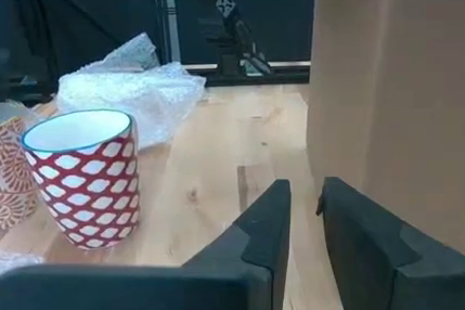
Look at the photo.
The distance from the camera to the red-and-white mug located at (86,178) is 0.275 m.
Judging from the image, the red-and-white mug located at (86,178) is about 0.127 m long.
